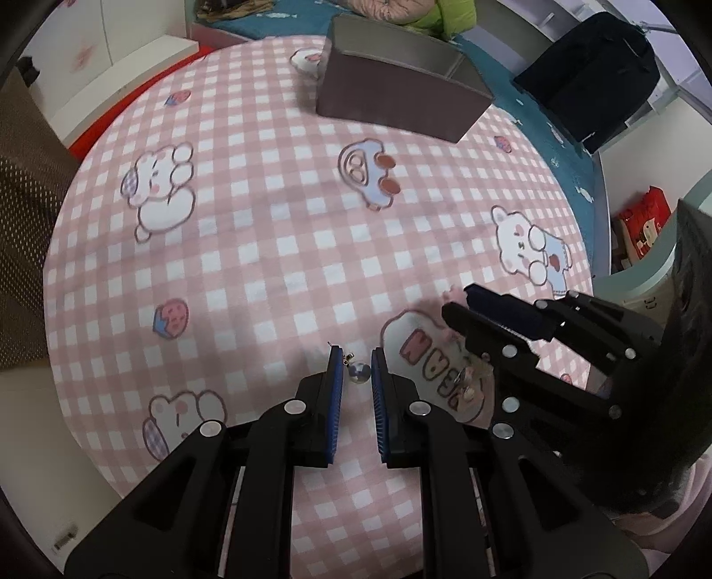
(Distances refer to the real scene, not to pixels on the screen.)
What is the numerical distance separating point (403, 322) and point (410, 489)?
4.58 inches

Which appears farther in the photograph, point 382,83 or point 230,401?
point 382,83

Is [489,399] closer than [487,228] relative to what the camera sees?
Yes

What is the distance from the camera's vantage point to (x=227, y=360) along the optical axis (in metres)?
0.14

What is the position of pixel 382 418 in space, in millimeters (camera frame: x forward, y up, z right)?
(78, -41, 8)

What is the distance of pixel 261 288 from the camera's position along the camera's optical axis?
0.496 ft

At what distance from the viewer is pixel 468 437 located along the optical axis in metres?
0.07

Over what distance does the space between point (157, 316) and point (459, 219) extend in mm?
225

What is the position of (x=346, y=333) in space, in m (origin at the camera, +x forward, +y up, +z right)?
(0.159, -0.028, -0.006)

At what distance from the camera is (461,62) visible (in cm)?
19.7

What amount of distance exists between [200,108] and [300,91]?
9.0cm

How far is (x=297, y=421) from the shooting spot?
0.235 ft

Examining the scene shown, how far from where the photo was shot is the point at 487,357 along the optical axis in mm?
119

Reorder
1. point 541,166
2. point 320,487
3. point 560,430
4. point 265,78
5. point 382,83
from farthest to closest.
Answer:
point 541,166
point 265,78
point 382,83
point 320,487
point 560,430

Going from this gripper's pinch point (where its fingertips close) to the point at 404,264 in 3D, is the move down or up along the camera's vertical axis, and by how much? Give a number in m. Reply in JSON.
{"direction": "up", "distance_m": 0.050}

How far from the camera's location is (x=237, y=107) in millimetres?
177

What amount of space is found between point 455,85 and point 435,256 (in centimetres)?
14.0

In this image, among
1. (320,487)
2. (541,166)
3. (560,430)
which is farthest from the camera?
(541,166)

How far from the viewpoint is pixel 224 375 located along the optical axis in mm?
134

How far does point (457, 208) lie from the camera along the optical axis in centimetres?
20.7

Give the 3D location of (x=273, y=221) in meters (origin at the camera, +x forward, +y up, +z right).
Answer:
(0.163, 0.041, -0.052)

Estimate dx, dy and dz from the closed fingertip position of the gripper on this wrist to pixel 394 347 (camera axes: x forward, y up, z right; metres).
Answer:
(0.033, -0.002, 0.023)

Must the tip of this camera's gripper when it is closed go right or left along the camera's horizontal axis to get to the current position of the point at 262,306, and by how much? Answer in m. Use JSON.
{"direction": "left", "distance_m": 0.053}

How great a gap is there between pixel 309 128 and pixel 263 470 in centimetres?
21.8

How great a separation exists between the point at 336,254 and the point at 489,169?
0.621 ft

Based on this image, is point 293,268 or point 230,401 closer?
point 230,401

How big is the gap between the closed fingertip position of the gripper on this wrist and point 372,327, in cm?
3.6
